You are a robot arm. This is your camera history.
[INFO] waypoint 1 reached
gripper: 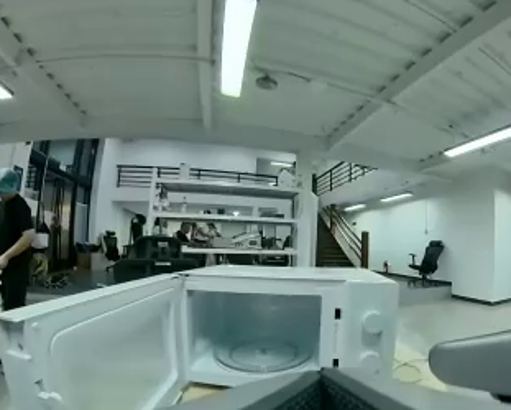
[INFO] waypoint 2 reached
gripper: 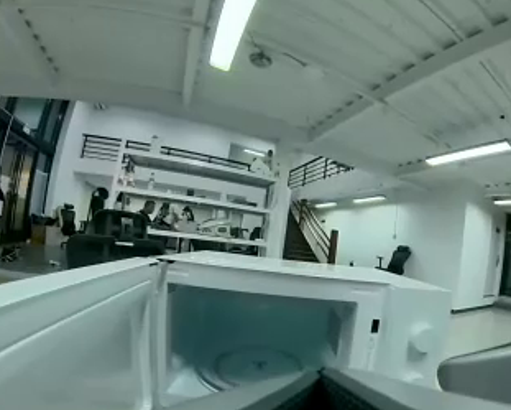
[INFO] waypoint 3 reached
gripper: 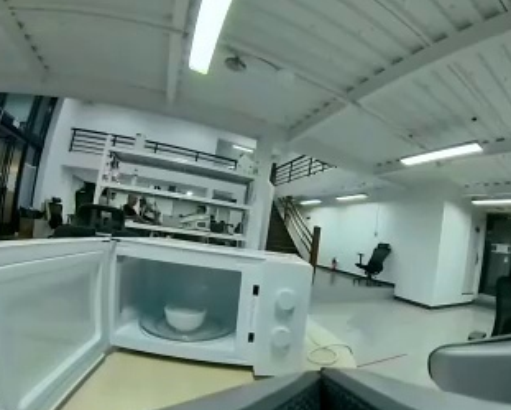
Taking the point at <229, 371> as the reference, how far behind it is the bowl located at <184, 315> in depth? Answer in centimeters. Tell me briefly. 8 centimetres farther.
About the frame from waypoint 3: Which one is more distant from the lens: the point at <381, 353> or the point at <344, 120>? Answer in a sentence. The point at <344, 120> is further away.
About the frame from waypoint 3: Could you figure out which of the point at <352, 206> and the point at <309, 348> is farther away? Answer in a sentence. The point at <352, 206> is further.
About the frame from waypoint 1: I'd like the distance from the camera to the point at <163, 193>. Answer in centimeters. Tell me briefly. About 341 centimetres from the camera.
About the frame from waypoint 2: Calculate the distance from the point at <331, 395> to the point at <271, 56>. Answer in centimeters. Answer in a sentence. They're about 276 centimetres apart.
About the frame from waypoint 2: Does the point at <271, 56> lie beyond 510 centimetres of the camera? Nope.
